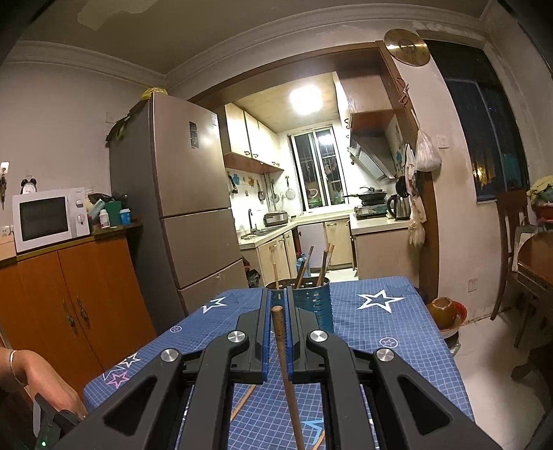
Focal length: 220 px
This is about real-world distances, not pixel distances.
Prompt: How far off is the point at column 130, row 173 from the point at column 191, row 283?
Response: 72.2 cm

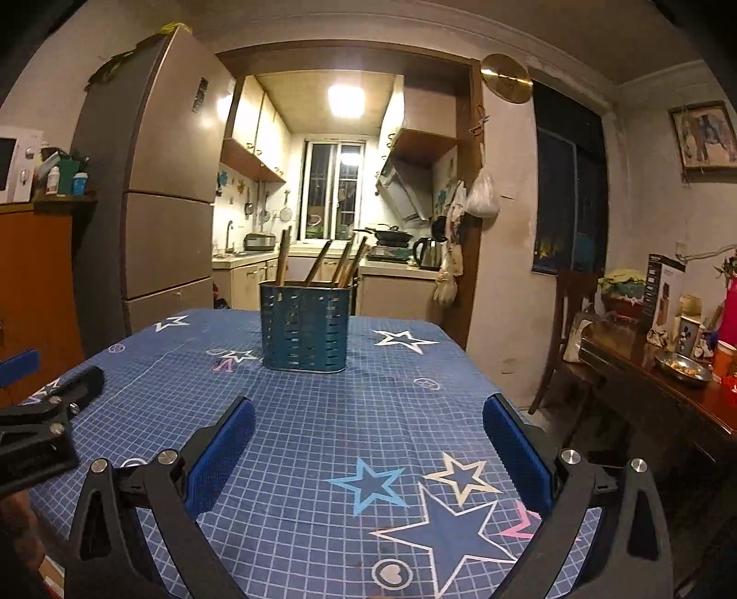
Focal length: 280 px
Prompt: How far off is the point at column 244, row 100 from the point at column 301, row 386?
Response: 216.4 cm

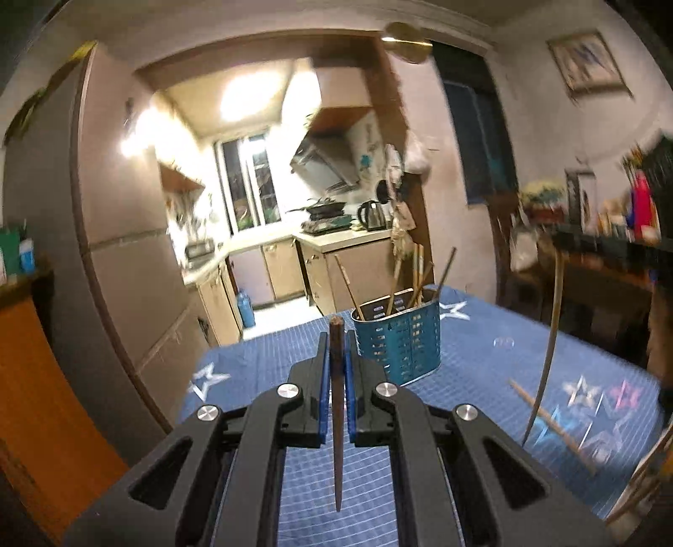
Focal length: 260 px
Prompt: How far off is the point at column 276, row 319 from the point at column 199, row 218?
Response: 164.2 cm

